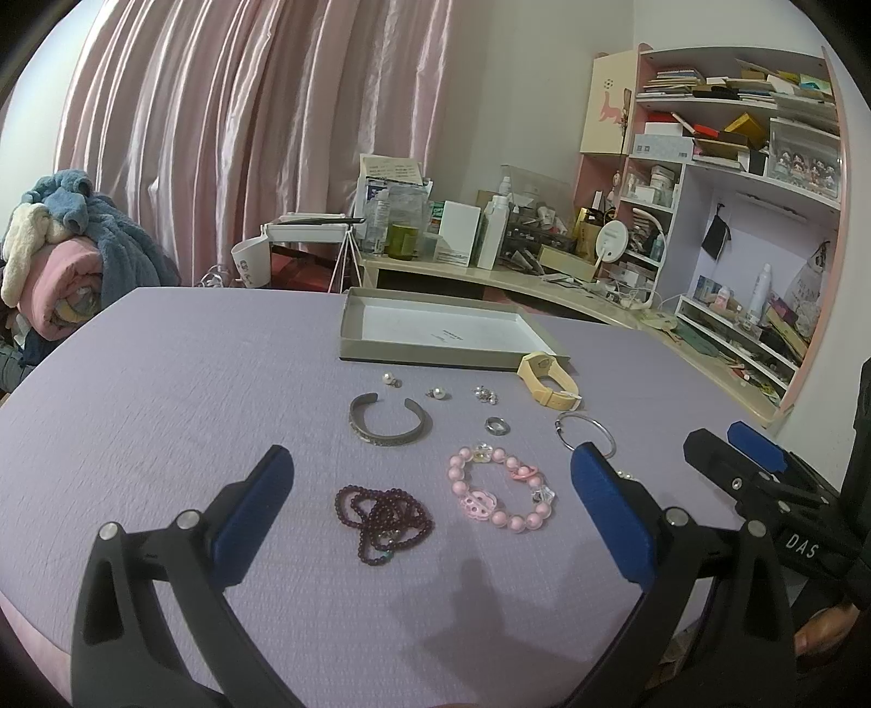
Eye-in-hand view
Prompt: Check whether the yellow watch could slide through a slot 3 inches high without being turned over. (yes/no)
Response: yes

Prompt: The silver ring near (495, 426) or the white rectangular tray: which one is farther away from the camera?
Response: the white rectangular tray

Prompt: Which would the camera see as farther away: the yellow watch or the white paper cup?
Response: the white paper cup

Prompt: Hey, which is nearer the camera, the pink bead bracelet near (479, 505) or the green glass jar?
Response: the pink bead bracelet

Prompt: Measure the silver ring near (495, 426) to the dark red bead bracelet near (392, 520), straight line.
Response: 5.8 inches

